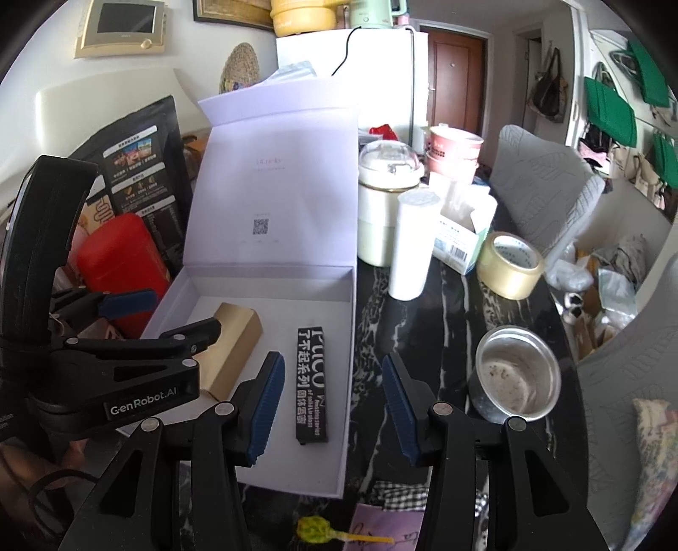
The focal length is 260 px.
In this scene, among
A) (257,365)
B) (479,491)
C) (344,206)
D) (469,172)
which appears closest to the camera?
(479,491)

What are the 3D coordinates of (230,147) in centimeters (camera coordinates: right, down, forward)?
(-14.5, -20.0, 30.7)

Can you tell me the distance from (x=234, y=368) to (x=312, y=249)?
15.1 centimetres

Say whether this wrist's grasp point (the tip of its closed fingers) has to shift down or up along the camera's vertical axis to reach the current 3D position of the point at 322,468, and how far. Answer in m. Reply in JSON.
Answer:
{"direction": "down", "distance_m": 0.116}

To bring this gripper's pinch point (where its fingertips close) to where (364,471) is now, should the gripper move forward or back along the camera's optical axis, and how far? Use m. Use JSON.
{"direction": "forward", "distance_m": 0.054}

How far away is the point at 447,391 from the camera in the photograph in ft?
0.76

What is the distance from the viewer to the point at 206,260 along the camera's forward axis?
29.7cm

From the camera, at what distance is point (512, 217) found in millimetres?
517

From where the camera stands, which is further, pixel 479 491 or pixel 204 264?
pixel 204 264

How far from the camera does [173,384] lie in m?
0.09

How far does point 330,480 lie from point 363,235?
0.28m

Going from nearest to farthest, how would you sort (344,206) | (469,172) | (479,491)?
(479,491) < (344,206) < (469,172)

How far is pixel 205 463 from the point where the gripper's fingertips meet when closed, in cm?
8.5

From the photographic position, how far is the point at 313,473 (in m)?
0.18

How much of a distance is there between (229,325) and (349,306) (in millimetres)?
140

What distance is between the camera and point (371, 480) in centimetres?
17.8

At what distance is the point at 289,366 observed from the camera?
0.26 meters

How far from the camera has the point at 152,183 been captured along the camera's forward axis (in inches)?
10.23

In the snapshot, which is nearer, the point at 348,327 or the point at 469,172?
the point at 348,327

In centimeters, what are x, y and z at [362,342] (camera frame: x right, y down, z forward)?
(3.1, 5.8, 28.1)

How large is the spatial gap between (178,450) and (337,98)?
378mm

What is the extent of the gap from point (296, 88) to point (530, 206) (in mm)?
533

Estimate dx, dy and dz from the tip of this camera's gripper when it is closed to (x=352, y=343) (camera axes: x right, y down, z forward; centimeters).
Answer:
(1.5, 0.8, 8.4)

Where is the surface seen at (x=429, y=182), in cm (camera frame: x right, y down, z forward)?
(14.5, -16.2, 35.3)

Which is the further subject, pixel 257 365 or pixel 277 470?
pixel 257 365

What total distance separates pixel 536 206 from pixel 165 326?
2.300ft

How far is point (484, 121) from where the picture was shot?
2469 mm
